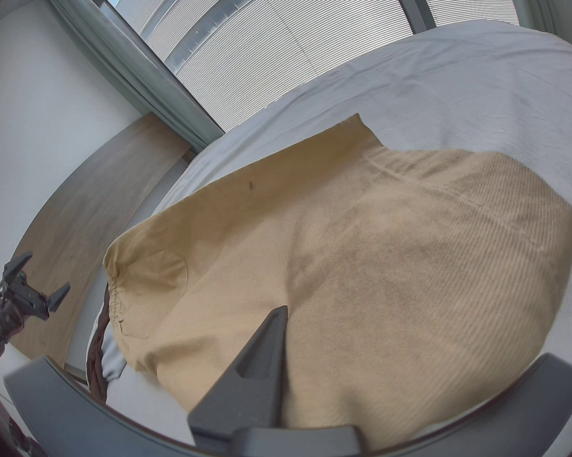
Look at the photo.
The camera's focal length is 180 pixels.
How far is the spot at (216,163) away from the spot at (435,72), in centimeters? About 61.5 cm
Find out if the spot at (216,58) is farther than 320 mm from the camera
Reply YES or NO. YES
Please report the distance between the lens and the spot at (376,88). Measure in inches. About 9.8 in
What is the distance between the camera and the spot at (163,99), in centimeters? About 84.2 cm
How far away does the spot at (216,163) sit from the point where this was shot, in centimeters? About 56.1 cm
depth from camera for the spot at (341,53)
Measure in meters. About 0.677 m
